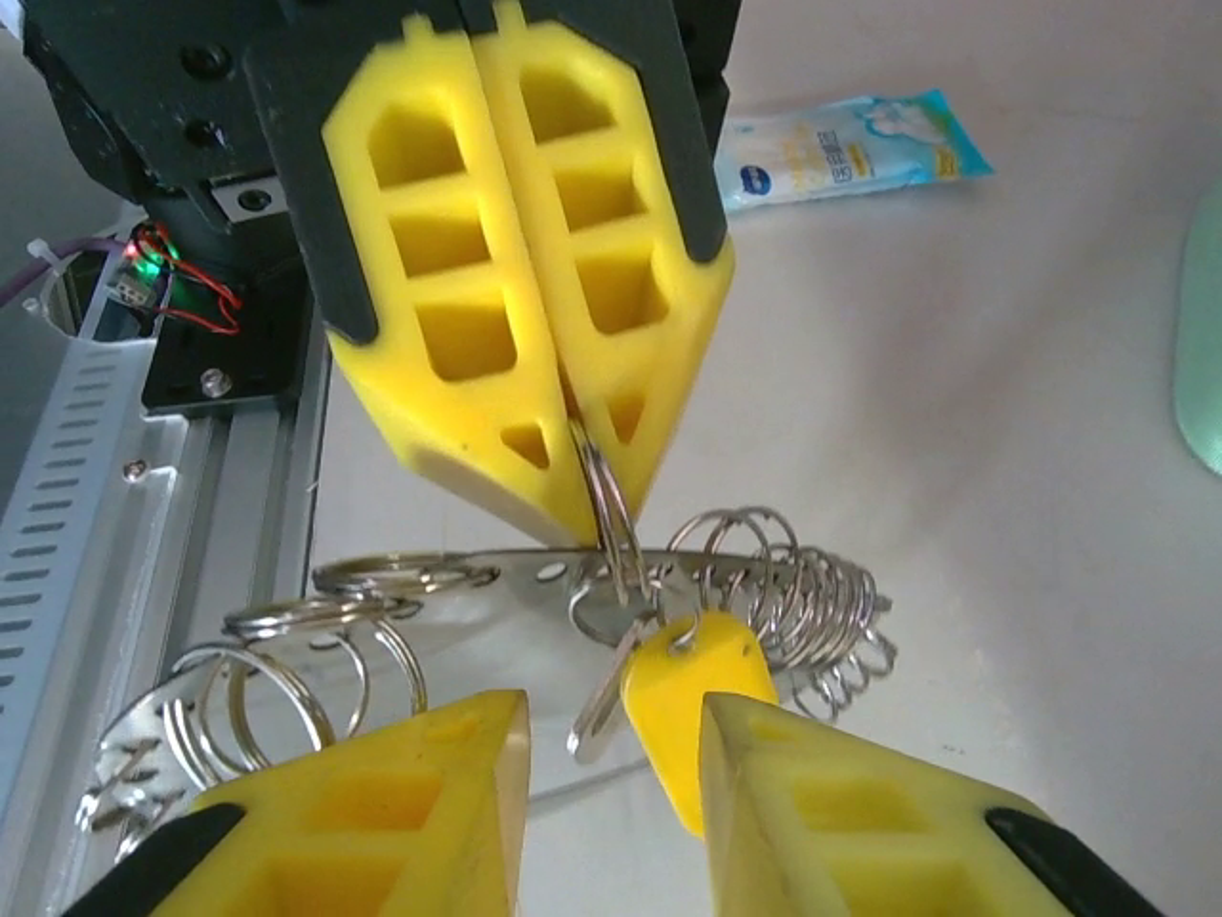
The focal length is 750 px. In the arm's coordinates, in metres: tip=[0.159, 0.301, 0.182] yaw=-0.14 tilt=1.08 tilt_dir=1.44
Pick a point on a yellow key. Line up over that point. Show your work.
Yellow key: at (684, 684)
Spot straight below the gripper: (614, 878)
Error right in the picture ≈ 0.010 m
Error up in the picture ≈ 0.008 m
Picture right, in the arm's axes = (cos(yaw), sin(yaw)) = (cos(-0.14), sin(-0.14)) = (0.990, -0.140)
Picture up, in the arm's axes = (-sin(yaw), cos(yaw)) = (0.140, 0.990)
Move = error right × picture right + error up × picture up = 0.010 × (0.990, -0.140) + 0.008 × (0.140, 0.990) = (0.011, 0.007) m
New position = tip + move = (0.159, 0.301) + (0.011, 0.007) = (0.170, 0.308) m
Distance to move = √(0.011² + 0.007²) = 0.013 m
Already lined up (within 0.02 m)? 0.013 < 0.02, so yes
